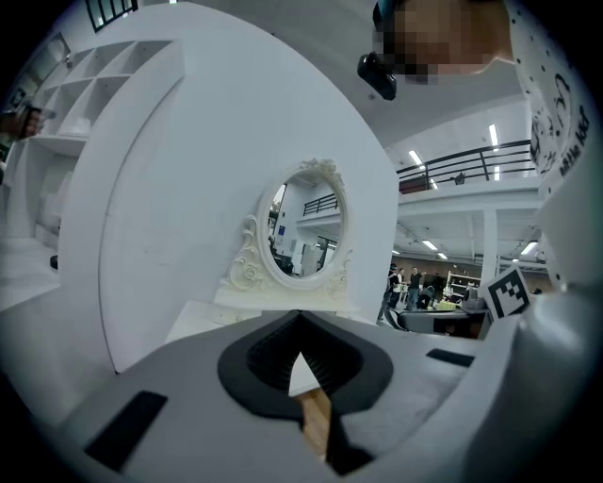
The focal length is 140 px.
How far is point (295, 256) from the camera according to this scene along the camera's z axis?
0.727 metres

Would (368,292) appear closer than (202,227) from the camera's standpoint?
No

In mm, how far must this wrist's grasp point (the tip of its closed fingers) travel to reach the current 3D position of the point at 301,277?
632

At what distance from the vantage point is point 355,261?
0.889 metres

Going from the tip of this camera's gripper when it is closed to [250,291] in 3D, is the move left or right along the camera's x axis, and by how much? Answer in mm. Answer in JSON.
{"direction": "left", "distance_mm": 228}

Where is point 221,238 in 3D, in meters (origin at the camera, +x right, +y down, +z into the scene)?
(-0.340, -0.016, 0.569)

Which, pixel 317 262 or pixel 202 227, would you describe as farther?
pixel 317 262

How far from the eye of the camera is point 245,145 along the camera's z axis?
0.583 m

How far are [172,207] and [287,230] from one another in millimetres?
534

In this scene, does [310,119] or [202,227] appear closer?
[202,227]

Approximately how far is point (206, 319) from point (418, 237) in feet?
18.646

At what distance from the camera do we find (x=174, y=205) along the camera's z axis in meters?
0.474

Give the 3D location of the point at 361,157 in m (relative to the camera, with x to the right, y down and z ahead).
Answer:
(0.448, -0.629, 0.918)

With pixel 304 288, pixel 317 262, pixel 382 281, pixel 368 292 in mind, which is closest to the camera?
pixel 304 288

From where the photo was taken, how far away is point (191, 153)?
0.483 metres

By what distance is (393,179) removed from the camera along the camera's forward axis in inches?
45.30

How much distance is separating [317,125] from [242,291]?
102.2 cm

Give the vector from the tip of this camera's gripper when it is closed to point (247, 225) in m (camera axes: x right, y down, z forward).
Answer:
(-0.235, -0.122, 0.473)

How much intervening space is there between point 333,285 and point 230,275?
54.7 centimetres

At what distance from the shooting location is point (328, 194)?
2.644ft

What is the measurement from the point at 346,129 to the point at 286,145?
0.541m

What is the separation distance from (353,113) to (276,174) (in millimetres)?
948

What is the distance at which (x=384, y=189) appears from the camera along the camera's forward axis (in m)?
1.062

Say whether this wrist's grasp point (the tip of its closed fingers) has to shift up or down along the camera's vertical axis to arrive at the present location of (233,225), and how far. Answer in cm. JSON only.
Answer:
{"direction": "up", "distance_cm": 12.4}

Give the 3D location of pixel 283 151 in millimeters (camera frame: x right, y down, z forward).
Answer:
(-91, -470, 663)

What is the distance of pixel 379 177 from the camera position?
1.020 m

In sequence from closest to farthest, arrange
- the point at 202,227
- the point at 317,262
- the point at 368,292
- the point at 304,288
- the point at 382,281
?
the point at 202,227, the point at 304,288, the point at 317,262, the point at 368,292, the point at 382,281
